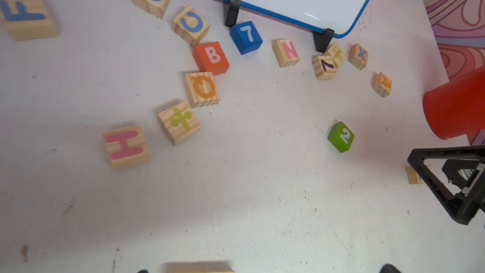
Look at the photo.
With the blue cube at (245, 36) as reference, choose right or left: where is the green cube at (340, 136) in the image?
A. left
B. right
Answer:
B
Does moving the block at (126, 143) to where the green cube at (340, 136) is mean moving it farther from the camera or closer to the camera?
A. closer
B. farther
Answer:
B
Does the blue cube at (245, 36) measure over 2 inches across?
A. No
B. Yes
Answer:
A
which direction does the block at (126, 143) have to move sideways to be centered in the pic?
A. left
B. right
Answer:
B
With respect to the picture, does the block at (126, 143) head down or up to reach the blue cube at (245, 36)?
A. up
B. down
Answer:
A
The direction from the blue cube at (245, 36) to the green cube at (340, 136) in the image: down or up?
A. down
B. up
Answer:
A
